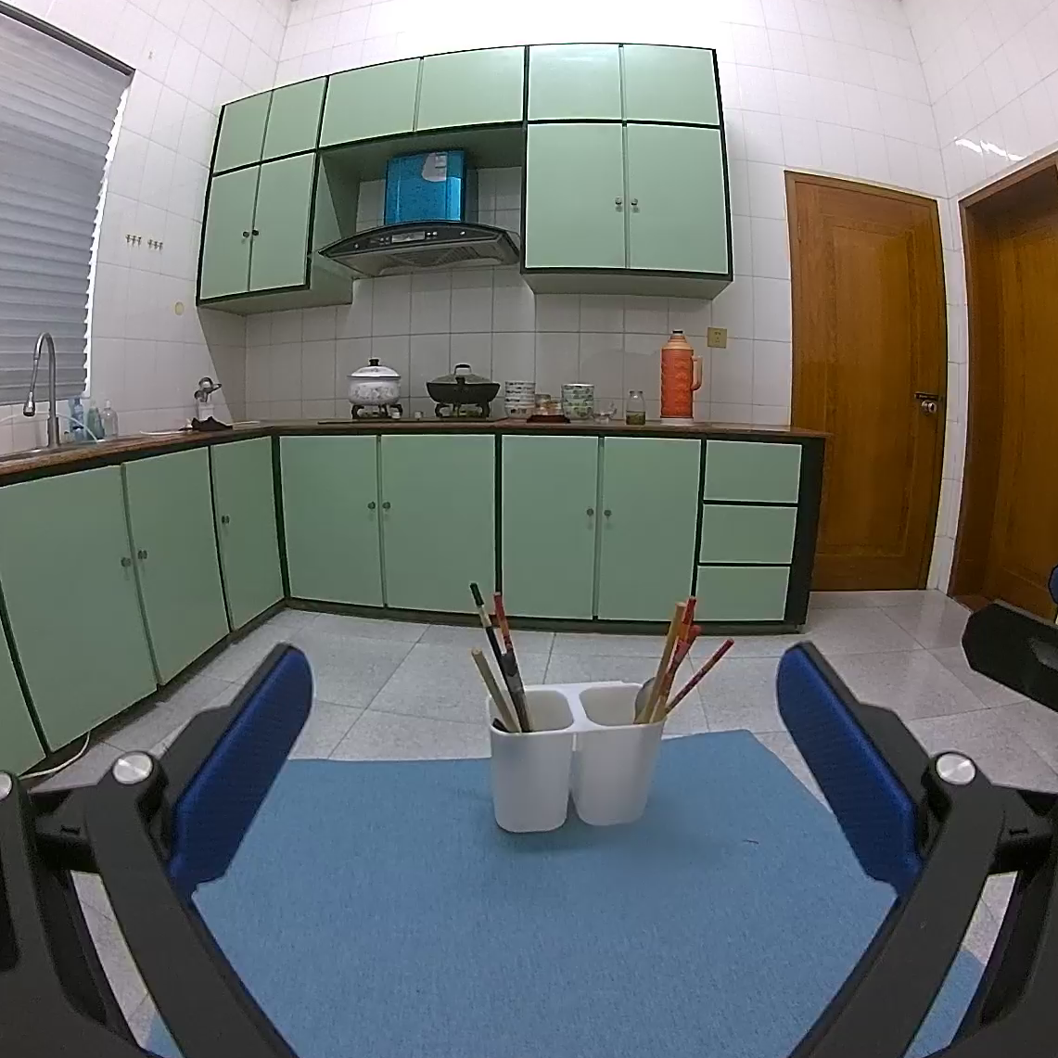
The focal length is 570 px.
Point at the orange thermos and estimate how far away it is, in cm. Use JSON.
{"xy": [681, 376], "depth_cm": 196.2}
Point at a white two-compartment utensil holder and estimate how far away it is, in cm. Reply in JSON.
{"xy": [575, 758], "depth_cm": 44.2}
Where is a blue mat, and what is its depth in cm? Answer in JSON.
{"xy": [542, 913], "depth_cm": 34.9}
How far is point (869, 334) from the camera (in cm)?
231.2
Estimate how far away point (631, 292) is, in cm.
233.2
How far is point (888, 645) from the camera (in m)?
1.85
